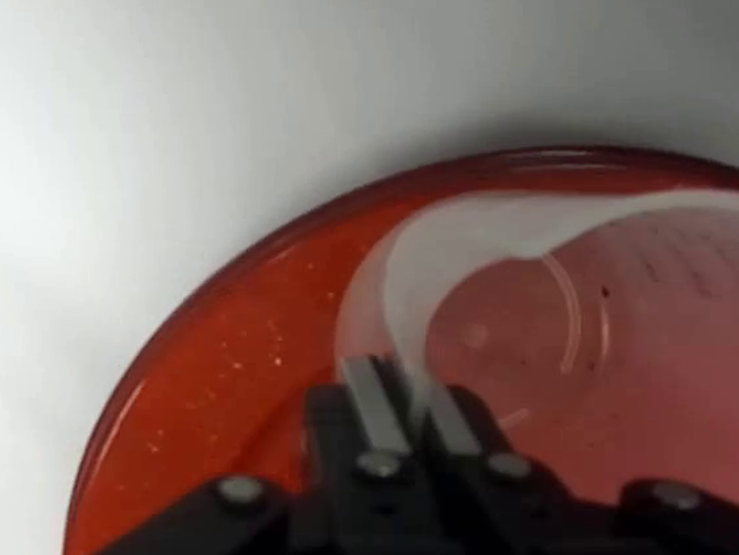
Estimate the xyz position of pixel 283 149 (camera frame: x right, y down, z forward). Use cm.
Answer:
(-2.3, -3.4, 25.9)

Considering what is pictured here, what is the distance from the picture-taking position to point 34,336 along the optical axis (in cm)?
26.9

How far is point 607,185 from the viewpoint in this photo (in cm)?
23.6

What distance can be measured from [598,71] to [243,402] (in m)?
0.123

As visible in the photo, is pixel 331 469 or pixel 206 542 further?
pixel 331 469

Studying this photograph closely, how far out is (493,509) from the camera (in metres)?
0.124

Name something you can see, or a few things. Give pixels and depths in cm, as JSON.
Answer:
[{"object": "glossy red plate", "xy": [179, 434], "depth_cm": 24.8}, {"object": "jug", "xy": [731, 368], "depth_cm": 23.2}]

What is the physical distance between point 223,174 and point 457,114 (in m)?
0.063

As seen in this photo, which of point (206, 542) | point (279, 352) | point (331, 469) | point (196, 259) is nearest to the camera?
point (206, 542)

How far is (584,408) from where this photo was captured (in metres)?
0.250

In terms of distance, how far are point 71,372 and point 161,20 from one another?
103 mm

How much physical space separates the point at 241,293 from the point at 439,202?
0.052 m

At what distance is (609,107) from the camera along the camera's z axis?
263 mm

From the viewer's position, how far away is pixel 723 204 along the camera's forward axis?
224mm

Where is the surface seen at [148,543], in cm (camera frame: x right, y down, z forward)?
(-2.5, 3.1, 10.8)

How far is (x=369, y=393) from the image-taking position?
156 mm

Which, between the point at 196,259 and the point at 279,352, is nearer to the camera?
the point at 279,352

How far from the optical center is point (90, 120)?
25.4 centimetres
